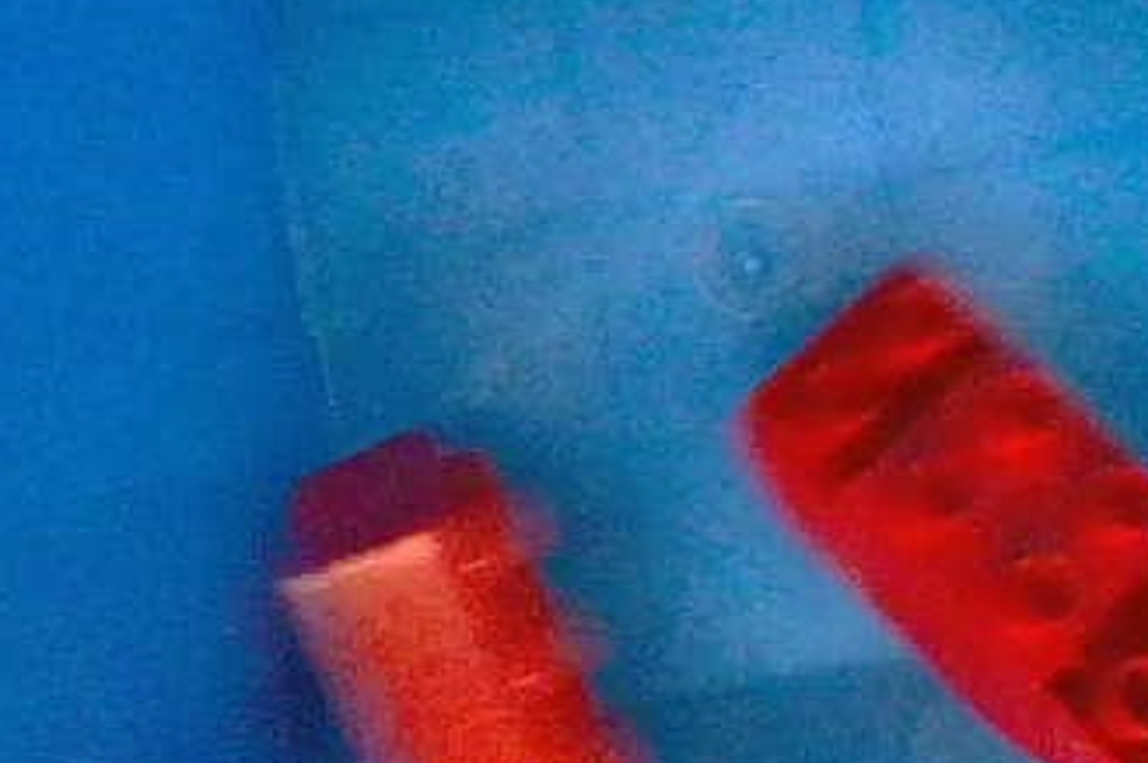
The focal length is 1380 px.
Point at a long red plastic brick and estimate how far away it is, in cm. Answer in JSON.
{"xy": [1051, 575], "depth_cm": 15.3}
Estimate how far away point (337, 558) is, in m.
0.157
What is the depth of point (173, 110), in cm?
15.6
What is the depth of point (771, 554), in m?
0.190
